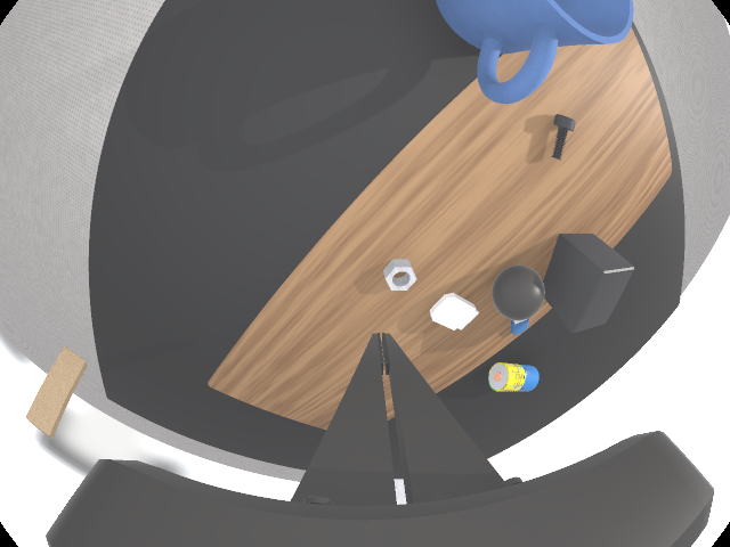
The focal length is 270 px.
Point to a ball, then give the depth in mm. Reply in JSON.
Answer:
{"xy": [518, 292], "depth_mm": 170}

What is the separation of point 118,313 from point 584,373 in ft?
2.19

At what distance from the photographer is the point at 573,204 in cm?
17.1

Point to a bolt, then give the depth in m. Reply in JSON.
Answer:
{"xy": [561, 132], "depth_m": 0.131}

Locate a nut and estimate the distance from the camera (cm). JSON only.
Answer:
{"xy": [402, 280], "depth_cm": 19.2}

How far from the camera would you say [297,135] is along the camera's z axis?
135 mm

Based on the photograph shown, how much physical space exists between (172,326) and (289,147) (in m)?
0.19

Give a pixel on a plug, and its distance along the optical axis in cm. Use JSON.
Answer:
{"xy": [453, 311], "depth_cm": 21.1}

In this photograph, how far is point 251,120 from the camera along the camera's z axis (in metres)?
0.13

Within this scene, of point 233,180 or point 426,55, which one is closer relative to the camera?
point 426,55

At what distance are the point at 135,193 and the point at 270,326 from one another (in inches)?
5.82

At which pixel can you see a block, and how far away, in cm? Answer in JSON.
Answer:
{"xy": [584, 280], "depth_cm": 15.9}

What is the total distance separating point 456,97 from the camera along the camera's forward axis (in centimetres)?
12.8

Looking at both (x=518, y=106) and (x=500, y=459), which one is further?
(x=500, y=459)

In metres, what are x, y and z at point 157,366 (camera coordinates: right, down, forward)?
(-0.235, 0.105, 0.237)

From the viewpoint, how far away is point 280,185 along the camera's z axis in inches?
5.92

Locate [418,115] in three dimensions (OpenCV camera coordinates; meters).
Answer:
(0.030, -0.088, 0.134)

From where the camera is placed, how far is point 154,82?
0.328ft

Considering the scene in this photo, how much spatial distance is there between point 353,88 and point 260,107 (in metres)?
0.05

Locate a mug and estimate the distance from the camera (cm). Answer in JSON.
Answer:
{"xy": [518, 31], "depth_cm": 7.1}

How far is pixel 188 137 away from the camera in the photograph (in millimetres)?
125

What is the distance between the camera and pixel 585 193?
16.6cm

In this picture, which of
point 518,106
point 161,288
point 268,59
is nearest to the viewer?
point 268,59
